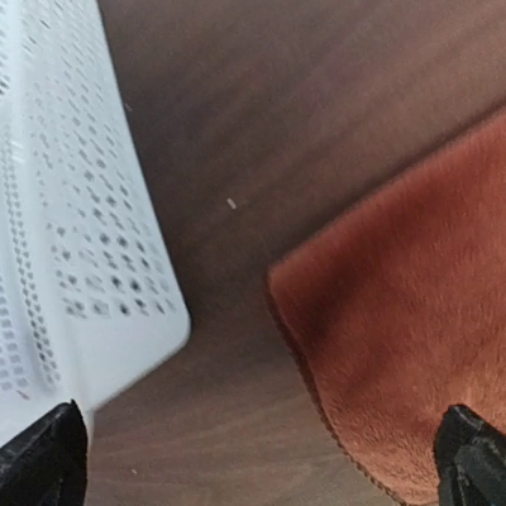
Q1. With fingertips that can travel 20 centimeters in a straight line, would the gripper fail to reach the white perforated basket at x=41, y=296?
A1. no

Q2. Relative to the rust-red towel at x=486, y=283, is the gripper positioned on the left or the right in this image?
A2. left

